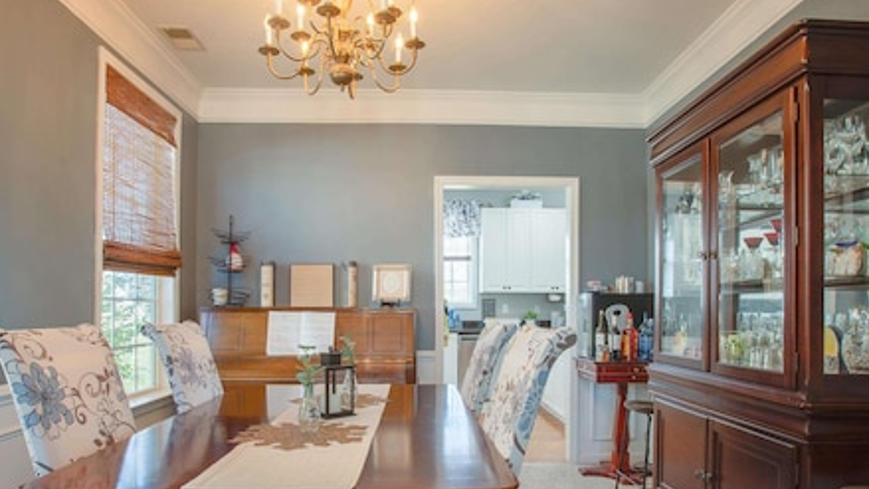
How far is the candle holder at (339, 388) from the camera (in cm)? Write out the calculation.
Opposite edges: (340, 364), (338, 417)
Real size ≈ 19.7 cm
Size in the image = √((340 − 338)² + (417 − 364)²) = 53 px
Focal length ≈ 550 px
Depth = focal length × real size / size in the image = 550 × 19.7 / 53 = 204.4 cm
